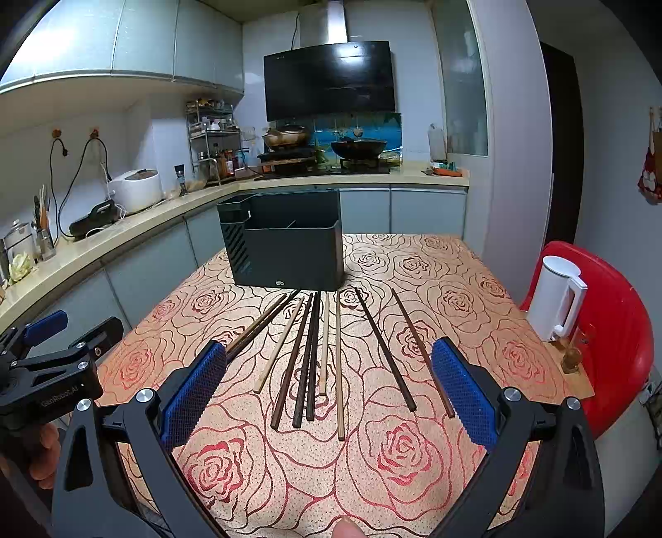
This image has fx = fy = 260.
Question: What's the depth to the surface at 166,234 in centimetres? Number only.
Answer: 82.2

Question: How far away does the surface at 286,118 sit from the point where this was shot in centimetres? Number only.
Answer: 145.4

Question: Along the viewing direction, how far away is the surface at 200,443 in centimetres? Number only.
Answer: 18.6

Question: i need the depth for the surface at 404,331
Measure in centimetres. Number only.
Answer: 33.1

Question: which is deeper the surface at 248,372 or the surface at 386,317
Answer: surface at 386,317

Question: how far away is the surface at 355,431 from the camera in this shot
Measure in centimetres. Number only.
Answer: 20.6

